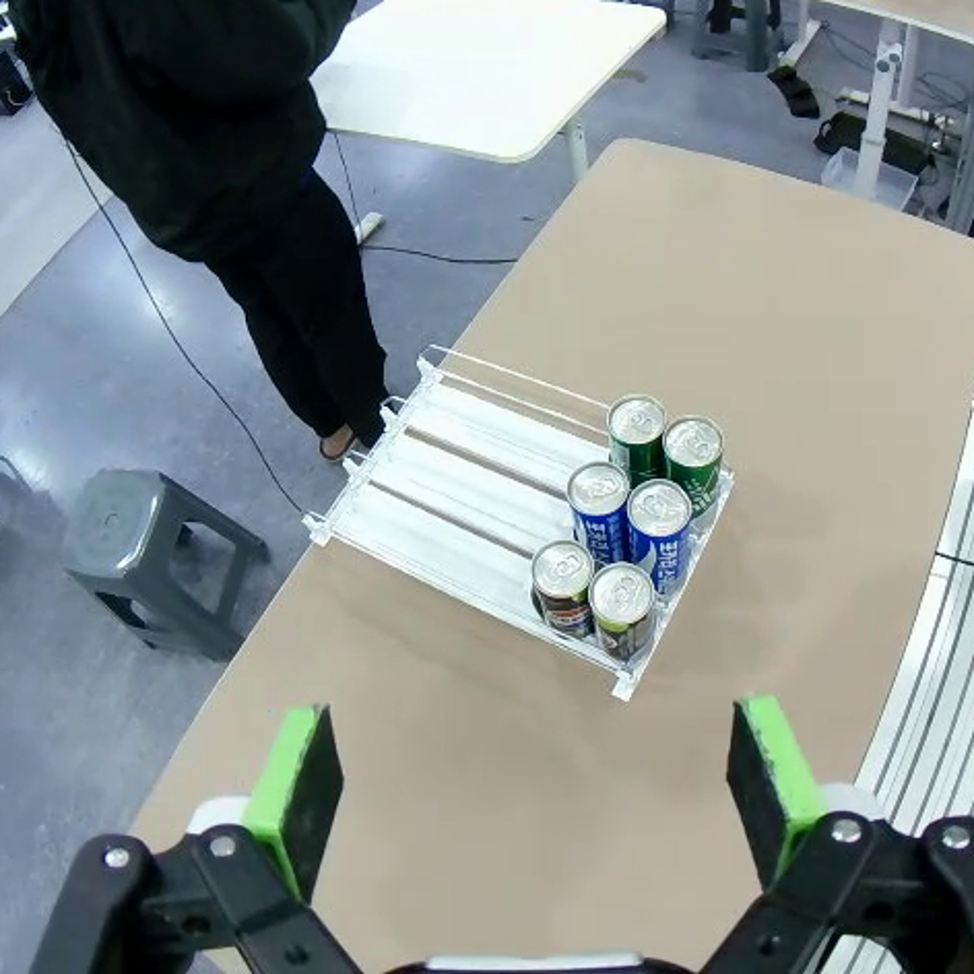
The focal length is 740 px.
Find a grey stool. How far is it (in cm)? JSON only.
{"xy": [131, 518], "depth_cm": 142.0}
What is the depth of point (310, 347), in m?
1.42
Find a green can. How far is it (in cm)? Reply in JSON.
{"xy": [694, 442], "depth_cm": 61.1}
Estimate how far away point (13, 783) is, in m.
1.56
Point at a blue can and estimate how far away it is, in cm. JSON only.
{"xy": [599, 488], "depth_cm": 60.3}
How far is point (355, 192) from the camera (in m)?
2.52
